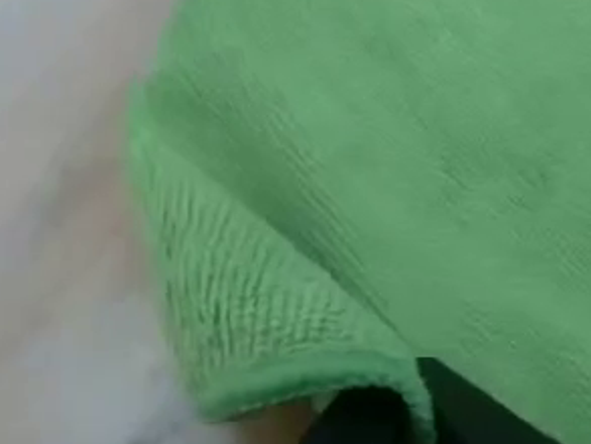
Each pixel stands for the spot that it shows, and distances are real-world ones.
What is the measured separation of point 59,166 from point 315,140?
57 millimetres

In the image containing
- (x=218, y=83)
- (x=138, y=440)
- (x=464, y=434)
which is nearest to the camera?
(x=464, y=434)

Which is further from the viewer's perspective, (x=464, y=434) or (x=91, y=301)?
(x=91, y=301)

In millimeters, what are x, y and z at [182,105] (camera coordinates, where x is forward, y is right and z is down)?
(145, -24, -25)

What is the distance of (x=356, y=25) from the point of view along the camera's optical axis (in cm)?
15.4

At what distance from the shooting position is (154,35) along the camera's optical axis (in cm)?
16.4

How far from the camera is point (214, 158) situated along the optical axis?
14.2 centimetres

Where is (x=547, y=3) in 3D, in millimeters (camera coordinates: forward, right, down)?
(159, 61, -53)

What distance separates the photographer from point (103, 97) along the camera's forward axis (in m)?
0.156

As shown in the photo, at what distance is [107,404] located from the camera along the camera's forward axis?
0.127 meters

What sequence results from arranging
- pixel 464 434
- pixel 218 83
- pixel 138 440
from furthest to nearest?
pixel 218 83 > pixel 138 440 > pixel 464 434

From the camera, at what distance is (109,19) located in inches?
6.51

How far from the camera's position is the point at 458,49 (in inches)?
6.05

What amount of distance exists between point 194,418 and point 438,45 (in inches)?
3.91

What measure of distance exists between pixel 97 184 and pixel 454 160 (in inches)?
3.09

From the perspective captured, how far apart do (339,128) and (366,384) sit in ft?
0.225

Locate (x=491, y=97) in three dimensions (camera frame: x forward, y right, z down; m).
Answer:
(0.150, 0.045, -0.028)

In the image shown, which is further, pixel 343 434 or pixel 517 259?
pixel 517 259

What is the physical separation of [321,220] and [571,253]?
0.055m

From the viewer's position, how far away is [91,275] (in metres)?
0.138

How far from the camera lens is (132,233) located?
14.2 cm

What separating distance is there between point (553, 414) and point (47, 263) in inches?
4.23
